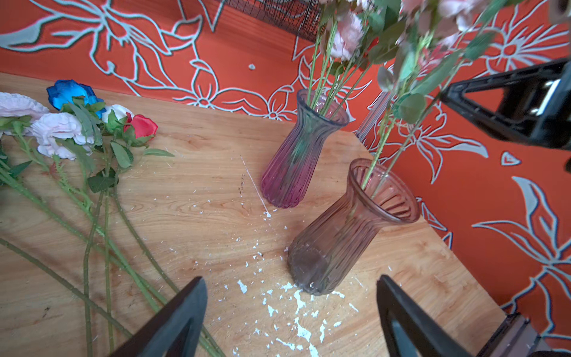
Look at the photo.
### How far would my fingertips travel in a straight line to get to the purple vase at [286, 177]? Answer in inches. Round it. Digits only.
12

